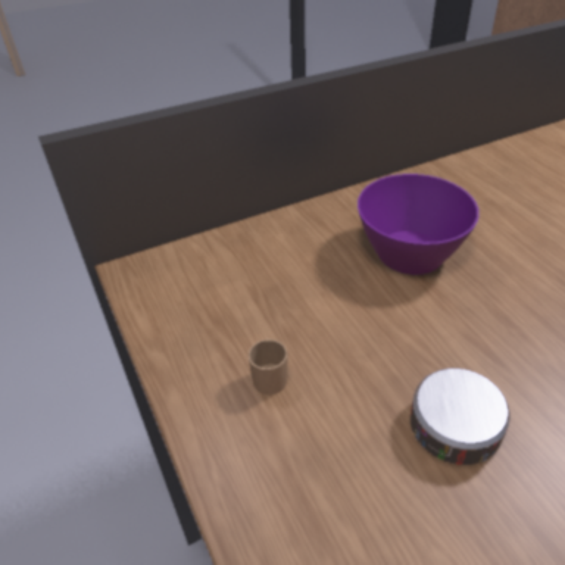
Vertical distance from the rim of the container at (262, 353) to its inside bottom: 3.5 cm
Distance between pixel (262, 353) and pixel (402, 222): 28.1 cm
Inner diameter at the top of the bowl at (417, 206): 13.6 cm
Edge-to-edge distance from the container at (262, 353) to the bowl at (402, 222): 17.1 cm
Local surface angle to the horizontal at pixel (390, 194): 70 degrees
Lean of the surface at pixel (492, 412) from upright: 90 degrees
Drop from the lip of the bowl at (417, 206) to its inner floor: 6.7 cm
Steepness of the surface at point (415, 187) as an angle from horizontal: 72 degrees
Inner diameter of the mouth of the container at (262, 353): 3.4 cm
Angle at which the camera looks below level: 43 degrees
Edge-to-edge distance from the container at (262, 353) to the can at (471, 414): 12.1 cm
